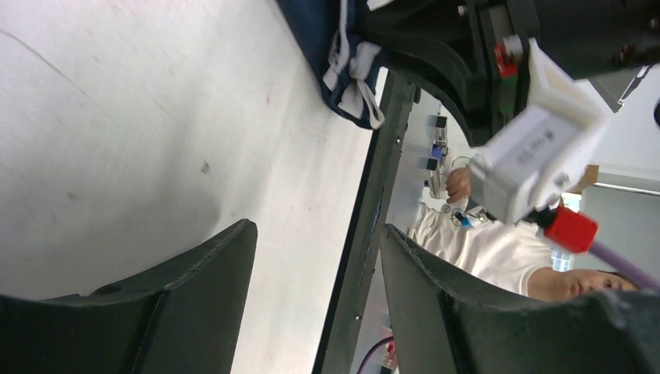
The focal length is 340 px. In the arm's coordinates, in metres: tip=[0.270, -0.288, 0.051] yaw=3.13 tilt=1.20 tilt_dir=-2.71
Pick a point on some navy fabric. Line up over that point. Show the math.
Navy fabric: at (314, 42)
Going straight down, the gripper lands at: (236, 209)
Offset right in the image ≈ 0.077 m
Offset up in the image ≈ 0.071 m
Image right, in the arm's axes = (cos(yaw), sin(yaw)) = (cos(3.13), sin(3.13)) = (-1.000, 0.012)
Image up, in the arm's axes = (-sin(yaw), cos(yaw)) = (-0.012, -1.000)
Move = offset right * image right + offset up * image up = 0.077 * (-1.000, 0.012) + 0.071 * (-0.012, -1.000) = (-0.078, -0.070) m
Goal = tip + move = (0.270, -0.288) + (-0.078, -0.070) = (0.192, -0.358) m
Distance to move = sqrt((-0.078)^2 + (-0.070)^2) = 0.105 m
Already lined up (within 0.02 m)? 0.105 >= 0.02, so no
